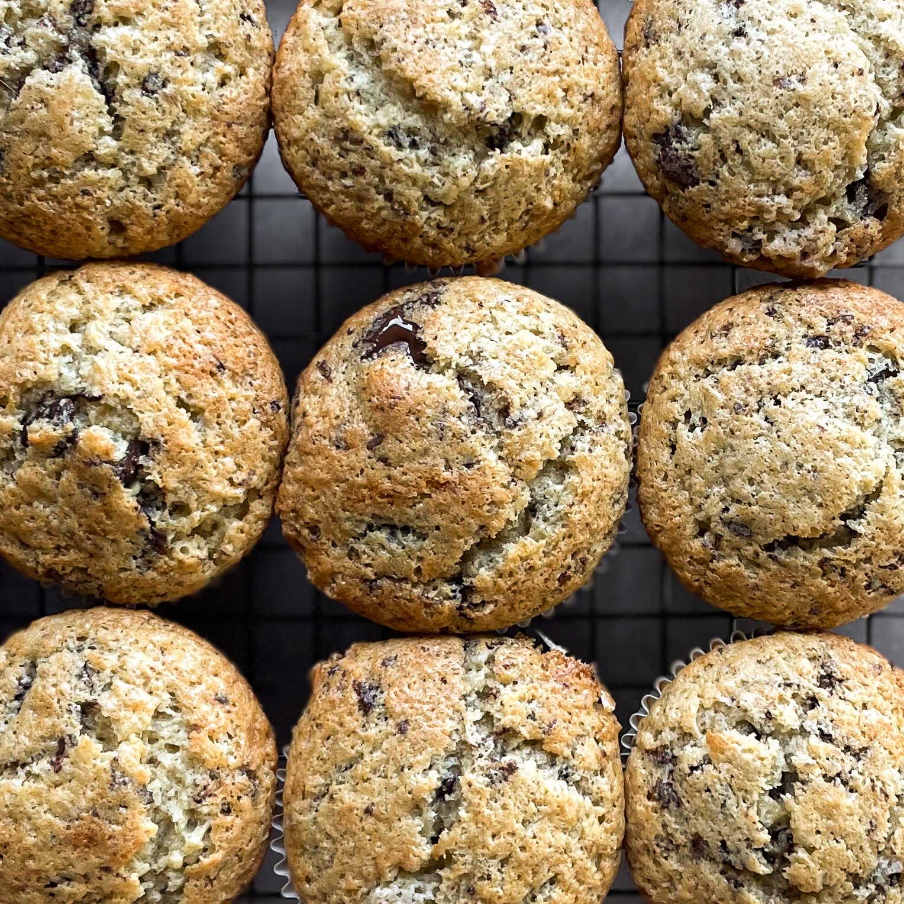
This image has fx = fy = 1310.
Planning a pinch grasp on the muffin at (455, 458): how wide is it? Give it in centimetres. approximately 7.2cm
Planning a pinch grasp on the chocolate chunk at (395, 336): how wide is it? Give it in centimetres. approximately 1.1cm
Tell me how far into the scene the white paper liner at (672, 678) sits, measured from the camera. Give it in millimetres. approximately 280mm
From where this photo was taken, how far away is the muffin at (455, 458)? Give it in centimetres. approximately 25.1cm
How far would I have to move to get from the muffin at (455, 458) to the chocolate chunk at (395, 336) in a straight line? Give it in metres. approximately 0.028m
